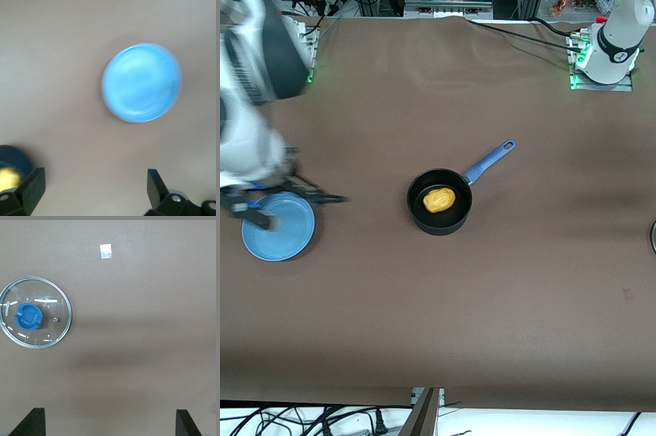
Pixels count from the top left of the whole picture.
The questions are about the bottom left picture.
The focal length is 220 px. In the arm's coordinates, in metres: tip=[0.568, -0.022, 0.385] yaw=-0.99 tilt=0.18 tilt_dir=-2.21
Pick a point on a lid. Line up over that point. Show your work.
Lid: pixel (33, 312)
Where the gripper would land: (111, 313)
Error right in the picture ≈ -0.176 m
Error up in the picture ≈ 0.014 m
Picture right, in the arm's axes = (cos(yaw), sin(yaw)) = (cos(-0.99), sin(-0.99)) = (0.549, -0.836)
Picture up, in the arm's axes = (-sin(yaw), cos(yaw)) = (0.836, 0.549)
Move = error right · picture right + error up · picture up = -0.176 · (0.549, -0.836) + 0.014 · (0.836, 0.549) = (-0.085, 0.155) m
Target = tip + move = (0.568, -0.022) + (-0.085, 0.155) = (0.483, 0.133) m
Distance to move = √((-0.085)² + 0.155²) = 0.177 m
Lined up before the move (within 0.02 m)? 0.177 ≥ 0.02, so no
